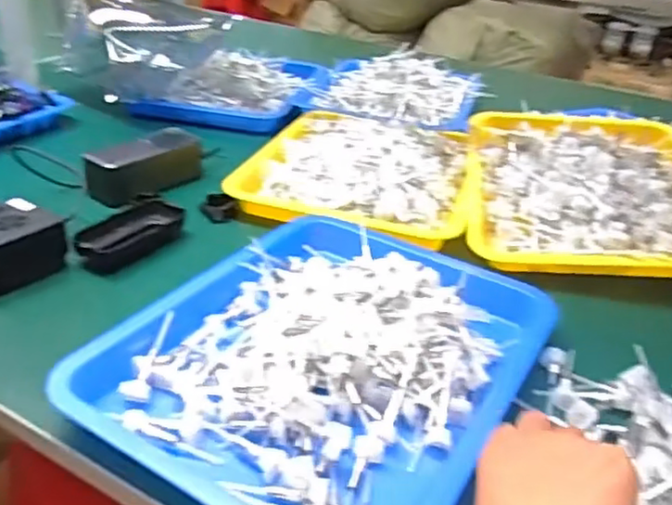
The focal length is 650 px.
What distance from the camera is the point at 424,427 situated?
44.0 centimetres

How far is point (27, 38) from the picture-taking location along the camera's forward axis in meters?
0.956

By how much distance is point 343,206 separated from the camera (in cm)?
67.8

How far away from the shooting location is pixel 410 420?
1.463ft

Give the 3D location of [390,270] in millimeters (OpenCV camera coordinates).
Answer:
(44, 14, 528)

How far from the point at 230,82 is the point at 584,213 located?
57.4cm

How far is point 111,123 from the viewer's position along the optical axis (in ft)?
3.035

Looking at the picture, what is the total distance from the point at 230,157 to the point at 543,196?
0.388 meters

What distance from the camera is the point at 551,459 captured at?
323 mm

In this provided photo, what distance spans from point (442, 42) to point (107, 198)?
1.638 metres

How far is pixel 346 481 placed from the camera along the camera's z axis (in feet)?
1.314

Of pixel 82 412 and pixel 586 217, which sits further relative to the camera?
pixel 586 217

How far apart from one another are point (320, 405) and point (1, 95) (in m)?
0.701

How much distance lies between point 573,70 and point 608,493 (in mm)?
2381

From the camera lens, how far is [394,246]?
1.989 feet

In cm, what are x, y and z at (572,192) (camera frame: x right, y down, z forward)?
(24.2, -6.1, 66.2)

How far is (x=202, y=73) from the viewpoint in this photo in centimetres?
98.0

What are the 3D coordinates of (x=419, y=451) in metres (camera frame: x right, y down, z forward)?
(0.054, 0.129, 0.428)

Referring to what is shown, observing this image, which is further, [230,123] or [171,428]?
[230,123]

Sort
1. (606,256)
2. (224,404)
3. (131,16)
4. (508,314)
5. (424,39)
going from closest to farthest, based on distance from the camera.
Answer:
(224,404), (508,314), (606,256), (131,16), (424,39)

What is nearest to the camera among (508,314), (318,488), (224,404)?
(318,488)

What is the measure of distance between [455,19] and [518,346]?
1.775 meters

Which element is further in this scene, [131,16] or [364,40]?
[364,40]
